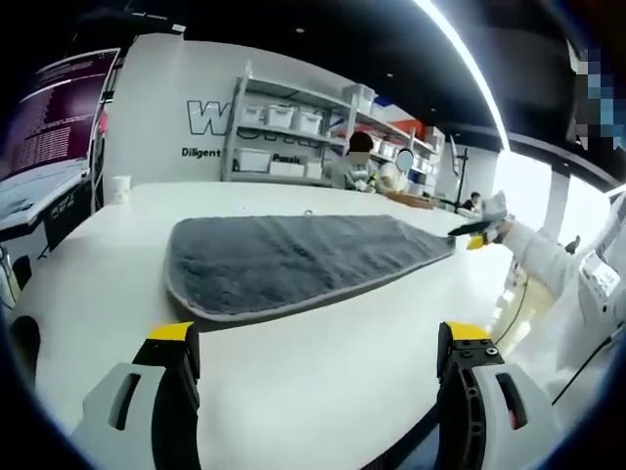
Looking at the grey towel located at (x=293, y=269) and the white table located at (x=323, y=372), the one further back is the grey towel.
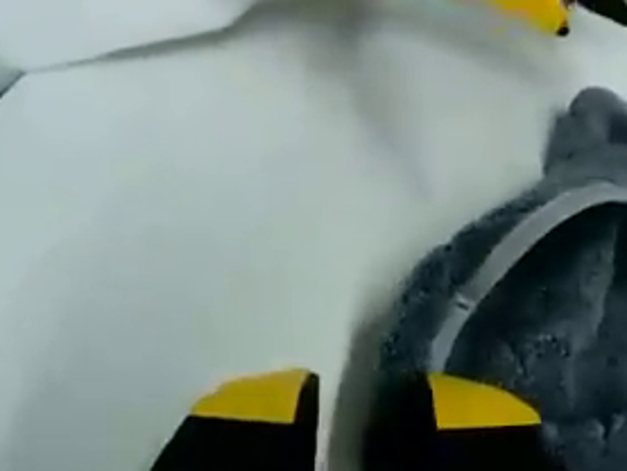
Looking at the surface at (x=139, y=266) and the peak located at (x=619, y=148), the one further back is the peak located at (x=619, y=148).
